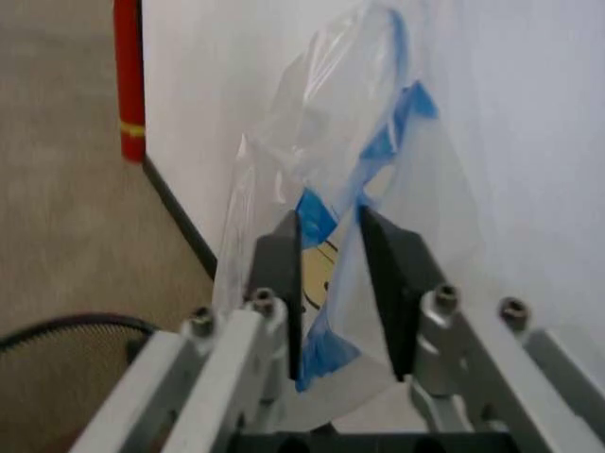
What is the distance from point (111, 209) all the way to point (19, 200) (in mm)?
206

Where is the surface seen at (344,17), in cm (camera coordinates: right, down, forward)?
(5.5, -19.2, 37.0)

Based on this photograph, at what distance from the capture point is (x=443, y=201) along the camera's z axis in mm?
312

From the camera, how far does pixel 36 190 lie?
822mm

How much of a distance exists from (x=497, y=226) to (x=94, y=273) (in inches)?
30.32

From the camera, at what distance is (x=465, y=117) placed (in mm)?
292

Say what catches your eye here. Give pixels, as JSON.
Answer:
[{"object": "bag", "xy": [351, 142]}]

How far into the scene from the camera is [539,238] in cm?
26.5

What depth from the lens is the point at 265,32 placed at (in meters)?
0.485

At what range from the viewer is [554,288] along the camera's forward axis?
0.263m

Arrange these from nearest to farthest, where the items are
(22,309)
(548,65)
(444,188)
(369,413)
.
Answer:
(548,65) → (444,188) → (369,413) → (22,309)

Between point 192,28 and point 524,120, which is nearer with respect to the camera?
point 524,120

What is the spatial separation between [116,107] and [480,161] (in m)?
1.408

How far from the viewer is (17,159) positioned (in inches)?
35.02

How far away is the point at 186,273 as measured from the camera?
30.06 inches

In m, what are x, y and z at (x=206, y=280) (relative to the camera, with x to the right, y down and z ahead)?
(-0.230, 0.097, 0.765)

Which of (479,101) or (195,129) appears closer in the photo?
(479,101)

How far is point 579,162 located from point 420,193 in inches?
4.97
